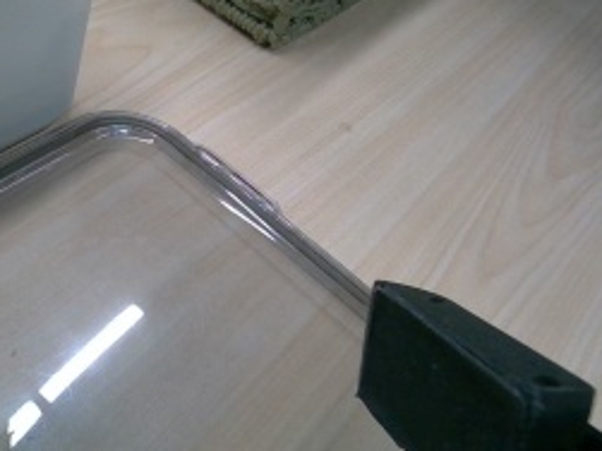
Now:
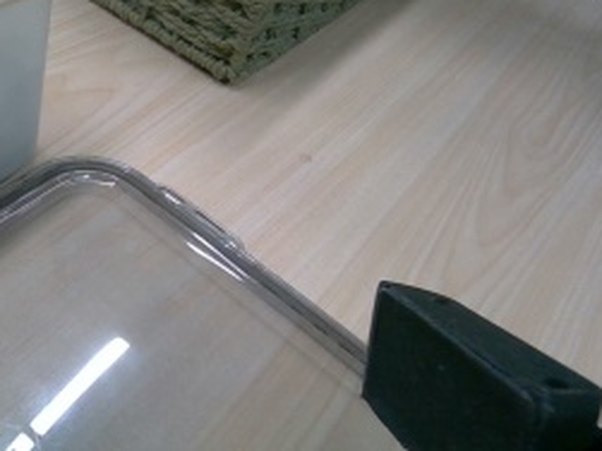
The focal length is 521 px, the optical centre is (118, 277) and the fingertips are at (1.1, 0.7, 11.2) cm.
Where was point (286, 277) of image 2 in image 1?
[323, 243]
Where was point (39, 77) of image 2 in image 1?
[84, 23]
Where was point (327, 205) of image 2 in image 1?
[367, 174]
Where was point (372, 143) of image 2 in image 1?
[415, 116]
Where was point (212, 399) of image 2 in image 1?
[245, 360]
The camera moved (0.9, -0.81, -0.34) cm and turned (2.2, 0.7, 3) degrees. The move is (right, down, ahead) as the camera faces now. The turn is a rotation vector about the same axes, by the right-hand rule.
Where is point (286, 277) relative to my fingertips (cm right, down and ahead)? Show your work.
Match in image 1: (323, 243)
Lens distortion: small
Without the rotation = (323, 243) rotated by (-2.2, -0.7, -3) degrees = (314, 253)
Disparity in x = 314 - 286 = 28 px
Pixels from centre = 314 - 118 = 196 px
Depth = (focal length * move right - pixels from centre * move ahead) / disparity = (521 * 0.9 - 196 * (-0.34)) / 28 = (468.9 - (-66.64)) / 28 = 535.54 / 28 = 19.1 cm
Right of the camera = (x - centre x) * depth / focal length = (286 - 118) * 19.1 / 521 = 6.2 cm
Down from the camera = (y - centre y) * depth / focal length = (277 - 277) * 19.1 / 521 = 0.0 cm
From the fingertips = (right, down, depth) - fingertips = (6.2, 0.0, 19.1) - (1.1, 0.7, 11.2) = (5.1, -0.7, 7.9) cm
Between the fingers? no
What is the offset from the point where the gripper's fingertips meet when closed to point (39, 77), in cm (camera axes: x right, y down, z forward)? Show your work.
Match in image 1: (84, 23)
Lens distortion: small
Without the rotation = (84, 23) rotated by (-2.2, -0.7, -3) degrees = (66, 49)
Disparity in y = 49 - 77 = -28 px
Pixels from centre = 49 - 277 = -228 px
Depth = (focal length * move down - pixels from centre * move ahead) / disparity = (521 * (-0.81) - (-228) * (-0.34)) / (-28) = (-422.01 - 77.52) / (-28) = -499.53 / (-28) = 17.8 cm
Right of the camera = (x - centre x) * depth / focal length = (39 - 118) * 17.8 / 521 = -2.7 cm
Down from the camera = (y - centre y) * depth / focal length = (77 - 277) * 17.8 / 521 = -6.8 cm
From the fingertips = (right, down, depth) - fingertips = (-2.7, -6.8, 17.8) - (1.1, 0.7, 11.2) = (-3.8, -7.5, 6.6) cm
Between the fingers? no
